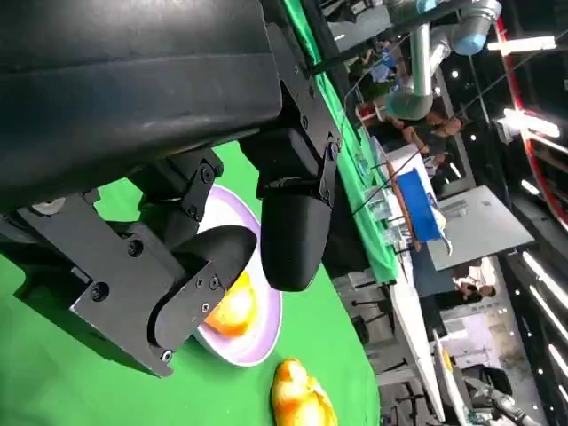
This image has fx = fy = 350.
What's the distance from my viewpoint to the loose roll located at (300, 396) (centimetres)? Round it. Number only.
Answer: 39
What's the z-distance of the plate located at (256, 341) from the camera (centimetres)? Round it. Number only.
Answer: 39
How far away from the viewer does point (249, 350) sit (centimetres)? Round it. Number only.
Answer: 37
How far into the scene is point (344, 234), counting from the camera (centimetres)? Round it. Number only.
Answer: 116
